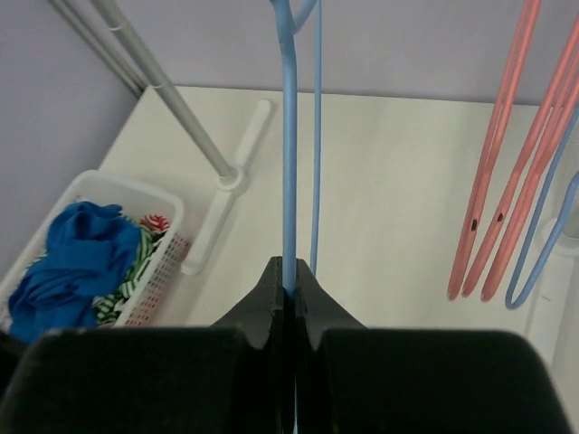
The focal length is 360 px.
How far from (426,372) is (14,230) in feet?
2.889

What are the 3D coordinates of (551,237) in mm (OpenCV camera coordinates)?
(333, 21, 451)

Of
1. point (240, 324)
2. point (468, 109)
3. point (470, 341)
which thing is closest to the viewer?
point (470, 341)

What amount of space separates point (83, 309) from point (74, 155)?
44.0cm

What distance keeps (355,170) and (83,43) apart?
64.5 centimetres

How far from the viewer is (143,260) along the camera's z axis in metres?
0.528

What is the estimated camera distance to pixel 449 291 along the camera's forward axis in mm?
484

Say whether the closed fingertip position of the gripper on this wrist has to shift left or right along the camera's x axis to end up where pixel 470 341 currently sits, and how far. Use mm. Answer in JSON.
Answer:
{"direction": "right", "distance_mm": 19}

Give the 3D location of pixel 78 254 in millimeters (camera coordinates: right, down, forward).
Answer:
(-298, 47, 486)

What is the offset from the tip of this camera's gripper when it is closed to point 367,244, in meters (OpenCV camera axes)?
(0.117, 0.017, 0.398)

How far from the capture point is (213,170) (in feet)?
2.280

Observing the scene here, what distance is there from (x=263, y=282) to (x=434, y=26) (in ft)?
1.768

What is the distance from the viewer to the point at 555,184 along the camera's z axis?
0.508m

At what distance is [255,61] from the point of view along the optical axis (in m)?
0.687

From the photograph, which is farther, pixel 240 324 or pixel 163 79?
pixel 163 79

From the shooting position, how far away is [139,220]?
0.649 metres

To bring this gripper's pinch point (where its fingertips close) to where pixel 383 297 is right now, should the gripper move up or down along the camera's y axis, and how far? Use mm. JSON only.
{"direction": "down", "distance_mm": 91}

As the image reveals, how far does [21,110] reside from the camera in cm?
67.0

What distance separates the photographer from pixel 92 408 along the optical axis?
0.097ft

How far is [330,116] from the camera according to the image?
676 millimetres

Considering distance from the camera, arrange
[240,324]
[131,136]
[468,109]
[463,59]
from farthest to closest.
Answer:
[131,136]
[468,109]
[463,59]
[240,324]

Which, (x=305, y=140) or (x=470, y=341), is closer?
(x=470, y=341)

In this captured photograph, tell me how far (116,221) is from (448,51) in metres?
0.575

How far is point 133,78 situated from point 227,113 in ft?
0.977

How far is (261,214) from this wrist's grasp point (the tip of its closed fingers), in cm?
47.6

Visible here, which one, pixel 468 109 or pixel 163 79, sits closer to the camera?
pixel 163 79

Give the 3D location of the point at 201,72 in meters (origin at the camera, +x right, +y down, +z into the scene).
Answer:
(-0.201, -0.325, 0.773)
